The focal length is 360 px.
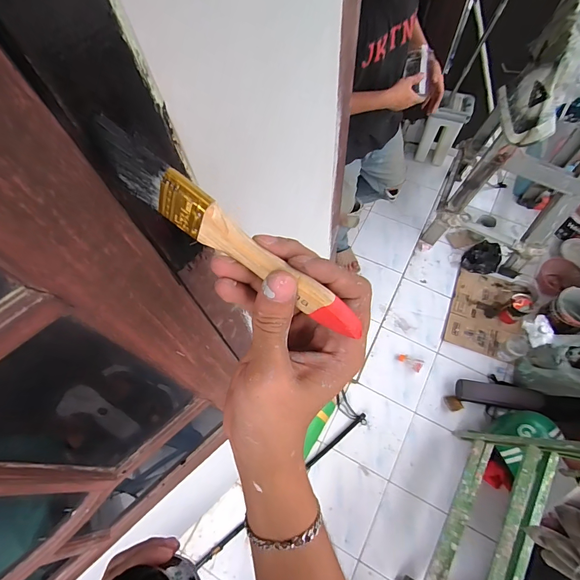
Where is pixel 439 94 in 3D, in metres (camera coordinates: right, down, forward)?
(0.436, -0.572, 1.049)

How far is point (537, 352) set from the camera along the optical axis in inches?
56.47

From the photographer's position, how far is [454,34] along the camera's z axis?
1650mm

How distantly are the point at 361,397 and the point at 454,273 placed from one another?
823mm

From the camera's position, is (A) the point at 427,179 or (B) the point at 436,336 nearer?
(B) the point at 436,336

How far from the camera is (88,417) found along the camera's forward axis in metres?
1.21

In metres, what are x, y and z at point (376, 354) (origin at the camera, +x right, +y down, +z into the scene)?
(0.400, 0.299, 1.661)

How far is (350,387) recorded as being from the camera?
158.0cm

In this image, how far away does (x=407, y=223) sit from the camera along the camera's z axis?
1.92 m

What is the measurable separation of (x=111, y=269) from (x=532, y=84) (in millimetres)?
1370

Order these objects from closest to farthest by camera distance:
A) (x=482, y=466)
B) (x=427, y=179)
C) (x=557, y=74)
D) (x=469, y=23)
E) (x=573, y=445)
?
(x=573, y=445), (x=557, y=74), (x=482, y=466), (x=469, y=23), (x=427, y=179)

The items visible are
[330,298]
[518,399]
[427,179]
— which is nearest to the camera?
[330,298]

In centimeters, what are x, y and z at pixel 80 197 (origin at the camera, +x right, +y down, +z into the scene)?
(-10.8, -4.8, 18.5)

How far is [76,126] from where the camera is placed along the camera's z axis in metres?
0.18

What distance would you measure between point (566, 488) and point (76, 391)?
1619 mm

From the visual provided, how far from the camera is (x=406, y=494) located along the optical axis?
54.67 inches

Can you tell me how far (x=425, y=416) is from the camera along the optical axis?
1522mm

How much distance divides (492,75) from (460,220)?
2.098ft

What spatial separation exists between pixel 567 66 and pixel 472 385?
1.16 meters

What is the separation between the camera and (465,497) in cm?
119.3

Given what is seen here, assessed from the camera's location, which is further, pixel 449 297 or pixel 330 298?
pixel 449 297

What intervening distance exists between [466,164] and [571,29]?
0.85 m

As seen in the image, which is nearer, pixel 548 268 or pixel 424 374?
pixel 424 374
